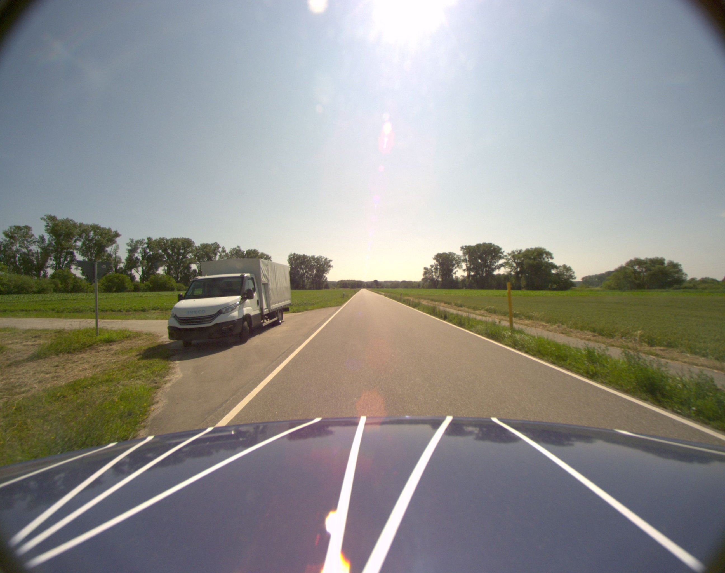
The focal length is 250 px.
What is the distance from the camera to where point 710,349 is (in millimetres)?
7461

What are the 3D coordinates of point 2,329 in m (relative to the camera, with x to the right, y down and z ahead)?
(-19.14, 2.12, 13.47)

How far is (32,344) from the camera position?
888 centimetres

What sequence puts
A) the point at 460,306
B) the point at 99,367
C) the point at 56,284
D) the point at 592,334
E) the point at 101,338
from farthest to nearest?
the point at 56,284
the point at 460,306
the point at 592,334
the point at 101,338
the point at 99,367

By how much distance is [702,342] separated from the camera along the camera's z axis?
8371 millimetres

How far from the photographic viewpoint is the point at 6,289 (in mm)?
62192

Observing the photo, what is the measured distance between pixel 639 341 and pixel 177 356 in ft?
48.5

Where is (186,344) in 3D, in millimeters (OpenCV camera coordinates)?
(-4768, 1479, 6844)

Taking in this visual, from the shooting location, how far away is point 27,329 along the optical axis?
43.7 ft

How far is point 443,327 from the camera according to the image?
36.2 ft

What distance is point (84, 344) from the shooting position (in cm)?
786

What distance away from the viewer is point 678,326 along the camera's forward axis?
12314mm

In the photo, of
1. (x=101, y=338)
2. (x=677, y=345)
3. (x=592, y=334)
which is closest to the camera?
(x=677, y=345)

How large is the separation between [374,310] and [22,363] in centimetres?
1440

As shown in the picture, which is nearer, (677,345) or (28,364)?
(28,364)

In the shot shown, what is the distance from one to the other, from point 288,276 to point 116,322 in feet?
38.9

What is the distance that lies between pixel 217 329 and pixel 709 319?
2747cm

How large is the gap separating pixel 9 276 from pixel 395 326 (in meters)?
102

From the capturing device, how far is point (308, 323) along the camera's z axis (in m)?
12.2

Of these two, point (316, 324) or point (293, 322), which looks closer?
point (316, 324)

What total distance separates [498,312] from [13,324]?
31.0m

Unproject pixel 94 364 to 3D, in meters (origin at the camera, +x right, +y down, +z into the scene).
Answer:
(-6.95, 1.94, 6.55)

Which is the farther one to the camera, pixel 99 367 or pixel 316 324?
pixel 316 324
